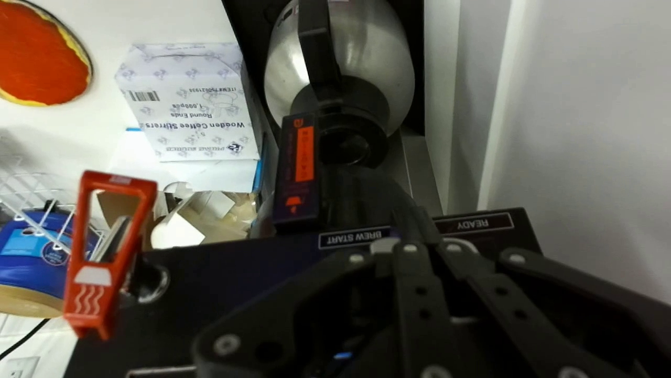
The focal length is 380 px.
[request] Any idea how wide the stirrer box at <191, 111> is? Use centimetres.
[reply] 15 cm
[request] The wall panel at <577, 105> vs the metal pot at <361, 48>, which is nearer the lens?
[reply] the wall panel
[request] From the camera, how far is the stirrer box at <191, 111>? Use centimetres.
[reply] 48 cm
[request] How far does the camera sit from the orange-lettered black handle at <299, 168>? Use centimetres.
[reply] 21 cm
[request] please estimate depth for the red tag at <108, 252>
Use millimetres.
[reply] 151 mm
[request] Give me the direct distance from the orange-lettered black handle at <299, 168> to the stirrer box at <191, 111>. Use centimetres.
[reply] 33 cm
